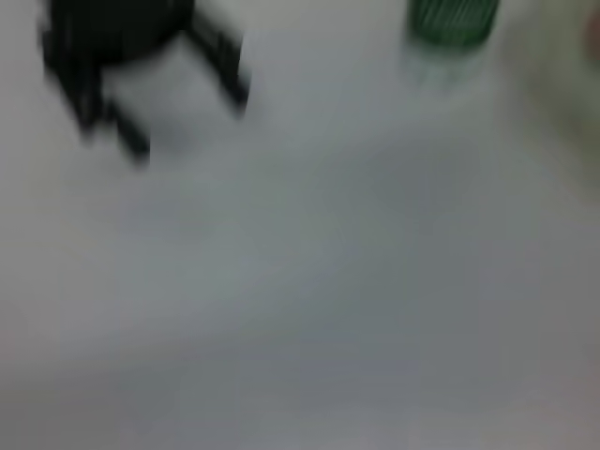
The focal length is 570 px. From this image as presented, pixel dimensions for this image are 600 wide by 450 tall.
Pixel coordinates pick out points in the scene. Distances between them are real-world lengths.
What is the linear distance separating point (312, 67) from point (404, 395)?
25.8 cm

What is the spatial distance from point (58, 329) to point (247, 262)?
117 mm

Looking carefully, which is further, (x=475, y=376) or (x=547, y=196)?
(x=547, y=196)

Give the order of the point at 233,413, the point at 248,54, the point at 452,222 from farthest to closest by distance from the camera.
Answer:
1. the point at 248,54
2. the point at 452,222
3. the point at 233,413

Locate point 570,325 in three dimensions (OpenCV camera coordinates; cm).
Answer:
(14.9, 5.6, 32.3)

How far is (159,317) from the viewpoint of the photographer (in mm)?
340

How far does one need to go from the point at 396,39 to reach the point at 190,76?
0.164 meters

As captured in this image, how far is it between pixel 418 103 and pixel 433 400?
21.5cm

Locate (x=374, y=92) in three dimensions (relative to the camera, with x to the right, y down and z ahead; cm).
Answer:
(5.1, -10.0, 42.5)

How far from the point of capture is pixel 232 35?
0.463m

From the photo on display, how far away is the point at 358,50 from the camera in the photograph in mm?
448

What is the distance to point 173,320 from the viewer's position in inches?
13.31

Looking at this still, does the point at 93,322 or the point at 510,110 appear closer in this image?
the point at 93,322

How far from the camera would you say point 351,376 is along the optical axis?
31.5 centimetres

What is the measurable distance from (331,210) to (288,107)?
0.097 m

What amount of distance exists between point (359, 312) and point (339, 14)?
263 mm

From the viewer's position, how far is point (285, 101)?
0.425m

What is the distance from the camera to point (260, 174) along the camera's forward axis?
391 mm

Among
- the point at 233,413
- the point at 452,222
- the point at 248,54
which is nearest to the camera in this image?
the point at 233,413

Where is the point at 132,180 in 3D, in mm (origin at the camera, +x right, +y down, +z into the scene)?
(-120, -32, 394)

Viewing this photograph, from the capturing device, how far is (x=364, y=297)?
339 mm

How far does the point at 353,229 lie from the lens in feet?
1.196

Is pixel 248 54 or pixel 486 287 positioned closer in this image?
pixel 486 287
